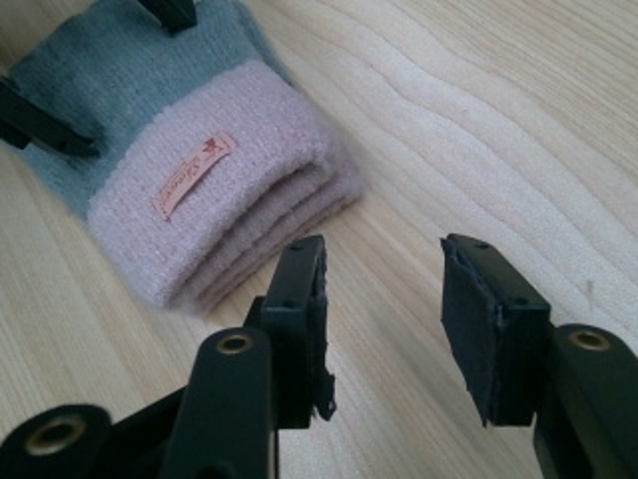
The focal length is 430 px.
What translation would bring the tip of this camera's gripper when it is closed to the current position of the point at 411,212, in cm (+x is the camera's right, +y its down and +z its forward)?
(1.7, -1.6, 4.1)

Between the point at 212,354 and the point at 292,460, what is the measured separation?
0.089 metres

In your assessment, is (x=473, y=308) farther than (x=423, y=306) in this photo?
No

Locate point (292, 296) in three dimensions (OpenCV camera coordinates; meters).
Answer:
(-0.004, 0.010, 0.075)

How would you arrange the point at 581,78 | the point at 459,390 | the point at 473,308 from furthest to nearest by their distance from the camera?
the point at 581,78
the point at 459,390
the point at 473,308

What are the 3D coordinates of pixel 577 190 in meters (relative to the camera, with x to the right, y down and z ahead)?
(0.088, -0.017, 0.141)

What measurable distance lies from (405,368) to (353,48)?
0.423 ft

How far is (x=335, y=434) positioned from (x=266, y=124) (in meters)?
0.100

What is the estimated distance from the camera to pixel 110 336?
0.545 ft

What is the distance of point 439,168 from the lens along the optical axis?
6.12 inches

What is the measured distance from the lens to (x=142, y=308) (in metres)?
0.166

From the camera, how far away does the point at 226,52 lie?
18.1 centimetres

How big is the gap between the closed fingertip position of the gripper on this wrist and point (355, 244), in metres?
0.043

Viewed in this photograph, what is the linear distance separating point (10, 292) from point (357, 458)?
15.2cm

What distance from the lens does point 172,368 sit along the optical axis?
157 mm

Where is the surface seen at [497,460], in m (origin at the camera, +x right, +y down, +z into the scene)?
(0.053, 0.066, 0.125)

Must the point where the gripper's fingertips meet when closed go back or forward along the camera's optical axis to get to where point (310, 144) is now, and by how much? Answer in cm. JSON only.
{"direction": "forward", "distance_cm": 2.4}

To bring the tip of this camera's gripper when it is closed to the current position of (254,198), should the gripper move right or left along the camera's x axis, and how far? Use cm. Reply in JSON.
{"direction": "left", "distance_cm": 3.6}

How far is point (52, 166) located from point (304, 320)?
0.527ft

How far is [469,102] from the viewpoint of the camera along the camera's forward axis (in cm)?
16.0

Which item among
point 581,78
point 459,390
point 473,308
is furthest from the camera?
point 581,78

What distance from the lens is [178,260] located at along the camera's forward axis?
13.4 cm

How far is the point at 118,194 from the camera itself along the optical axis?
0.147m

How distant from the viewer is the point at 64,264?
18.1 centimetres

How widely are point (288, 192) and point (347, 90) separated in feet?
0.194

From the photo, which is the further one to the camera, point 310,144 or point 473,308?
point 310,144

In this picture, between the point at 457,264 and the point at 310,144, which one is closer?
the point at 457,264
